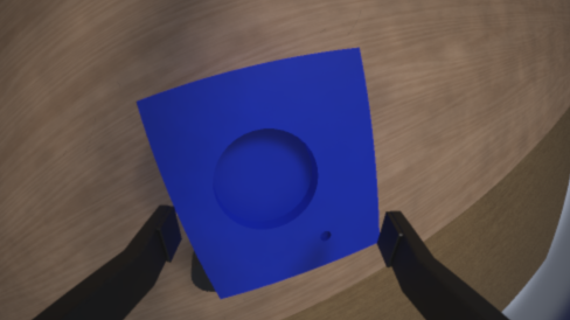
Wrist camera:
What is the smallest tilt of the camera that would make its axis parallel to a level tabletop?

roughly 68 degrees

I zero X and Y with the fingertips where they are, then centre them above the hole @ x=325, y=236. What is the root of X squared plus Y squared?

roughly 0.04 metres

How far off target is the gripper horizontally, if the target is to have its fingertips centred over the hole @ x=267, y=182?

roughly 0.01 metres

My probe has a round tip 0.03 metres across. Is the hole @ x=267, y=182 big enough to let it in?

yes

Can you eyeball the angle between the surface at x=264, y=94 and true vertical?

roughly 90 degrees

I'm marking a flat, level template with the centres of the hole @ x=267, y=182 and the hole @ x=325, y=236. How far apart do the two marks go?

roughly 0.05 metres

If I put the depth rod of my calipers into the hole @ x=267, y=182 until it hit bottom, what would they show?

roughly 0.01 metres

